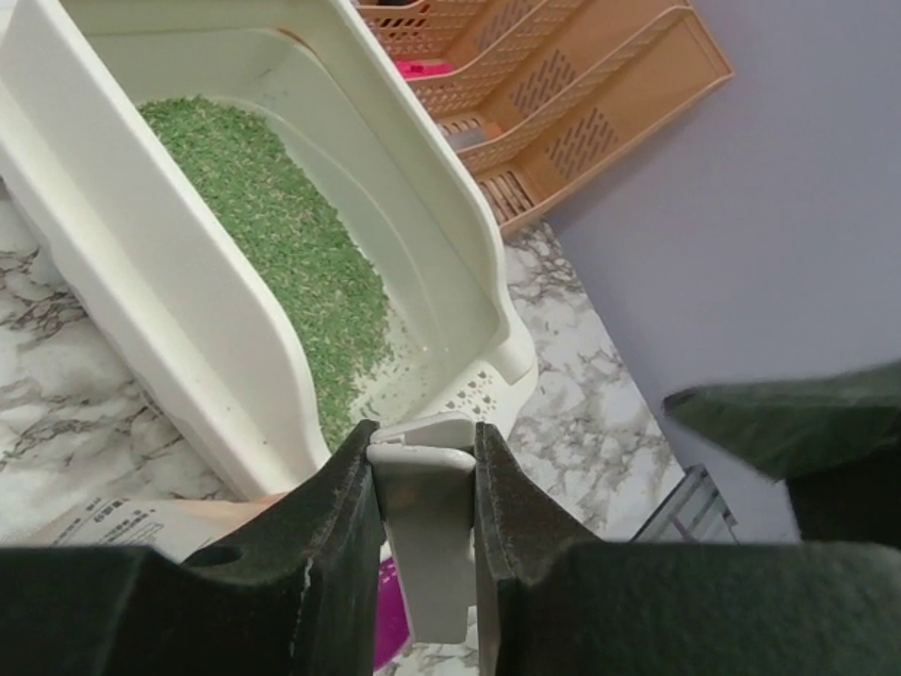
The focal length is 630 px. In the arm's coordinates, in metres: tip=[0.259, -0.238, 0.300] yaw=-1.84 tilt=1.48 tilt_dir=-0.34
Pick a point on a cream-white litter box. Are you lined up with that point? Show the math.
Cream-white litter box: pixel (54, 61)
Going straight down, the gripper lands at: (429, 434)
Error right in the image ≈ -0.120 m
Error up in the image ≈ 0.224 m
Image right, in the arm's axes = (cos(yaw), sin(yaw)) = (cos(-1.84), sin(-1.84)) = (-0.266, -0.964)
Image up, in the arm's axes = (-sin(yaw), cos(yaw)) = (0.964, -0.266)
Move = error right × image right + error up × image up = -0.120 × (-0.266, -0.964) + 0.224 × (0.964, -0.266) = (0.248, 0.056) m
New position = tip + move = (0.259, -0.238) + (0.248, 0.056) = (0.507, -0.182) m
Distance to move = √(0.248² + 0.056²) = 0.254 m
Lined up (within 0.02 m)? 0.254 ≥ 0.02, so no
